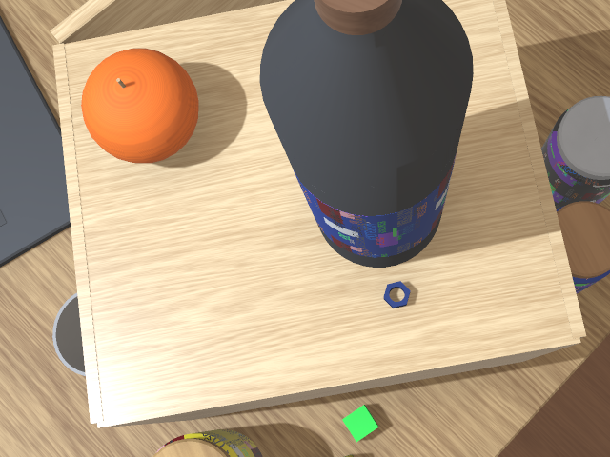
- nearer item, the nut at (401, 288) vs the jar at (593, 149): the nut
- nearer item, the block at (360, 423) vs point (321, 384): point (321, 384)
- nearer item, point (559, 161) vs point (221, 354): point (221, 354)
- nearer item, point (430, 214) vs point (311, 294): point (430, 214)
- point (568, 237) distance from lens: 64.9 centimeters
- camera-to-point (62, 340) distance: 74.2 centimeters
